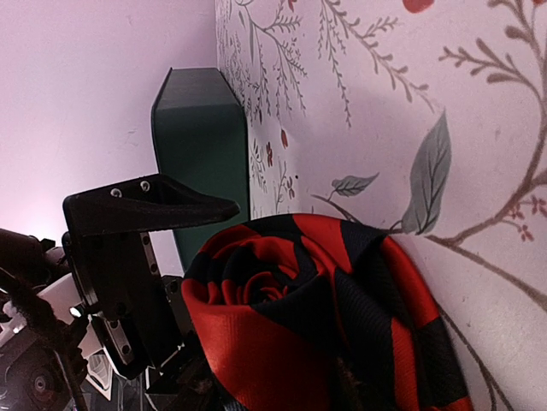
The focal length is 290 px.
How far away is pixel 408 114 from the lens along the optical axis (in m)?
0.057

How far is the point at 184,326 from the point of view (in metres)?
0.180

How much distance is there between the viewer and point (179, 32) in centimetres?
49.7

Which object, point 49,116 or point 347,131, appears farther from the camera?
point 49,116

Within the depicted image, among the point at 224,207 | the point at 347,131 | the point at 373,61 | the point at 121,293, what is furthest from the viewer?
the point at 121,293

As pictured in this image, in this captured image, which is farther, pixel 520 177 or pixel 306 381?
pixel 306 381

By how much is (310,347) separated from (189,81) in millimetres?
354

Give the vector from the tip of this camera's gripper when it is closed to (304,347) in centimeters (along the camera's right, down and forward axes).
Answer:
(0.6, -1.5, -2.4)

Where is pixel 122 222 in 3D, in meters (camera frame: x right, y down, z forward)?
(-0.067, 0.008, 0.116)

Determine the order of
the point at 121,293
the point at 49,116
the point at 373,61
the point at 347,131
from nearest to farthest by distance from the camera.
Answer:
the point at 373,61
the point at 347,131
the point at 121,293
the point at 49,116

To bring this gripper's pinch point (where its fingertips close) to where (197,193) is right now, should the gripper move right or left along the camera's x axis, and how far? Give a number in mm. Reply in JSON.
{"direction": "left", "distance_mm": 40}

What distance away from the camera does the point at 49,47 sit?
0.419 m

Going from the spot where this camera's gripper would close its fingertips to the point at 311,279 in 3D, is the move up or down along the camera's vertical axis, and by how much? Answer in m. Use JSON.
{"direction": "up", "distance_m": 0.031}

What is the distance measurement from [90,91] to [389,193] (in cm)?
64.4

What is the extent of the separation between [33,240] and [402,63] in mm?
234

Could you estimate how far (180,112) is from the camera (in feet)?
0.765

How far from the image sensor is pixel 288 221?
0.380ft

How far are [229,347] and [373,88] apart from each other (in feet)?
0.241

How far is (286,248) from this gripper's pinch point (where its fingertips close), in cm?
3.8

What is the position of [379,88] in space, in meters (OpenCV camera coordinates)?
(0.026, -0.028, 0.065)

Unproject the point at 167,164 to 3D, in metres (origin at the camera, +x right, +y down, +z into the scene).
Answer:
(-0.095, -0.034, 0.244)

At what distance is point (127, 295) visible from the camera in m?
0.143

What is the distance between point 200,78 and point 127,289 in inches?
12.04

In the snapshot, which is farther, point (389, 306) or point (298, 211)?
point (298, 211)

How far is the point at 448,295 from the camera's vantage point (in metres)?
0.051

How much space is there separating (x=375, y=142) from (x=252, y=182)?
0.209 metres

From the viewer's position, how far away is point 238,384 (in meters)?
0.063
